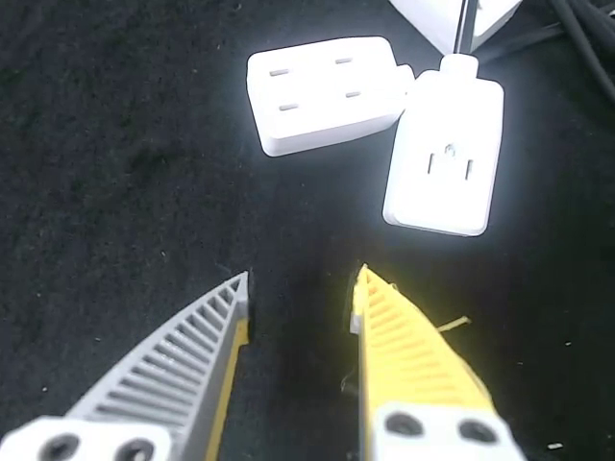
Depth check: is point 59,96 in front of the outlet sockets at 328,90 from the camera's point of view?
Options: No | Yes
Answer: No
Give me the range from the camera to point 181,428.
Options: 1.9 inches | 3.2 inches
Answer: 3.2 inches
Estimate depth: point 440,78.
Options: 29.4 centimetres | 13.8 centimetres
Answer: 13.8 centimetres
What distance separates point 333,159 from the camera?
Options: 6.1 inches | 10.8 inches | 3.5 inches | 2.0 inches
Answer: 6.1 inches
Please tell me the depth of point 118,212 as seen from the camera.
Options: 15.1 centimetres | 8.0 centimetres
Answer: 15.1 centimetres
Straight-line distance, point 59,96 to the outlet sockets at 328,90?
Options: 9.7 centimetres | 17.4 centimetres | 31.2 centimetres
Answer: 9.7 centimetres
